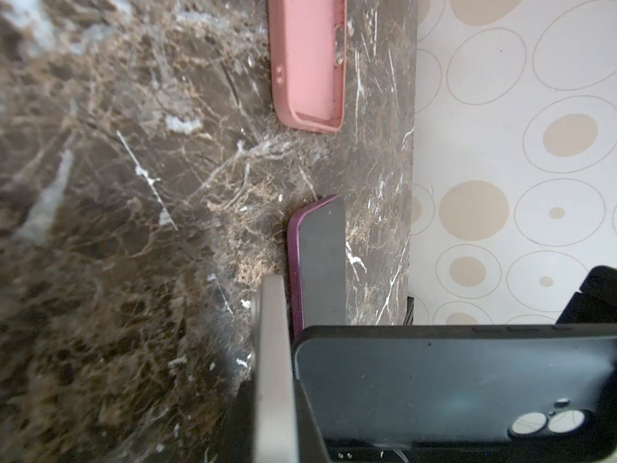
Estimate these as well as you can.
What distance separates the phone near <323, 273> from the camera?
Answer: 0.190 m
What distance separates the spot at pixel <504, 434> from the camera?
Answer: 0.157 m
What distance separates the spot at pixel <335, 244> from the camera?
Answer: 0.203 m
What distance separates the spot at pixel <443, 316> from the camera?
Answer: 0.633 m
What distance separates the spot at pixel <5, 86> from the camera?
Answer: 0.053 m
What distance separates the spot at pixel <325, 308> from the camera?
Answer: 0.198 m
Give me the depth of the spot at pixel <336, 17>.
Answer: 0.195 m
